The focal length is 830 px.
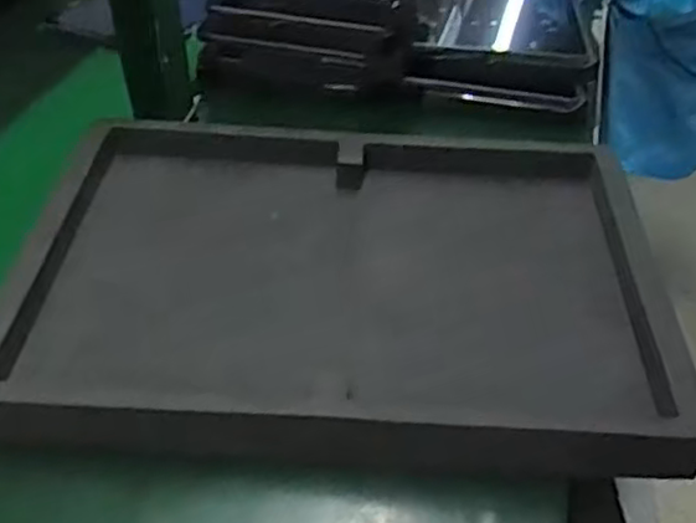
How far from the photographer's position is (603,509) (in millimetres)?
574

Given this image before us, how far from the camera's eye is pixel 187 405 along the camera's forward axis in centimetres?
47.2

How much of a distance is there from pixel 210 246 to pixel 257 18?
10.28 inches

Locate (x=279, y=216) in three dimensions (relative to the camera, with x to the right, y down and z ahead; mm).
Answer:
(-51, -34, 619)

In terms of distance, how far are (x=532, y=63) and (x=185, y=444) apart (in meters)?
0.458

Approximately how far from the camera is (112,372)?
49.0cm

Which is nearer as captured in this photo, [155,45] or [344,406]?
[344,406]

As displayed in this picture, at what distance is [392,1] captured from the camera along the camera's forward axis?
0.704 metres

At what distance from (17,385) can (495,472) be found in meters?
0.274

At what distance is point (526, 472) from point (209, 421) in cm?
18.2

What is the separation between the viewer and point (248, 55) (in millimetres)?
768

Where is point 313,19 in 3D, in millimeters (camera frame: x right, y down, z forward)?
(-31, -216, 733)

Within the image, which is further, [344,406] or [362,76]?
[362,76]

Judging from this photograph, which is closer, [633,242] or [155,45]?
[633,242]

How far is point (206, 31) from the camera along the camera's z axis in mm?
761

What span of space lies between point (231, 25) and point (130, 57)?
13.1 cm

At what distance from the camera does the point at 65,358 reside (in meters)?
0.492

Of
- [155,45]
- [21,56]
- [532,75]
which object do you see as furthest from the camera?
[21,56]

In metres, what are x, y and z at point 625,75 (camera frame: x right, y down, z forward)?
(0.391, -0.262, 1.152)

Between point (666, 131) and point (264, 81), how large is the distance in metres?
0.678

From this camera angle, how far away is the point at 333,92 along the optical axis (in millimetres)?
761

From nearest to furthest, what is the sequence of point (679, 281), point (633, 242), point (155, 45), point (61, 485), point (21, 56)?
point (61, 485)
point (633, 242)
point (155, 45)
point (21, 56)
point (679, 281)

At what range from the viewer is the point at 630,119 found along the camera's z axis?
3.898ft
